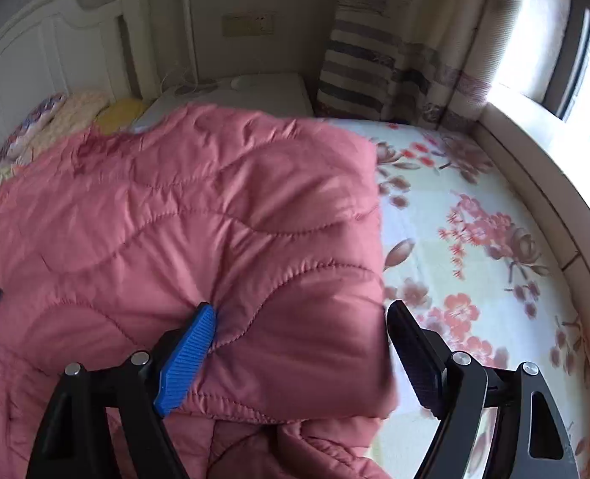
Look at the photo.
- farther from camera (pixel column 166, row 107 vs the flowery bed at column 491, row 256): pixel column 166, row 107
- pixel column 510, row 292 to pixel column 336, row 388 straight line (meters): 0.166
- pixel column 411, row 174 camera depth (meters): 0.226
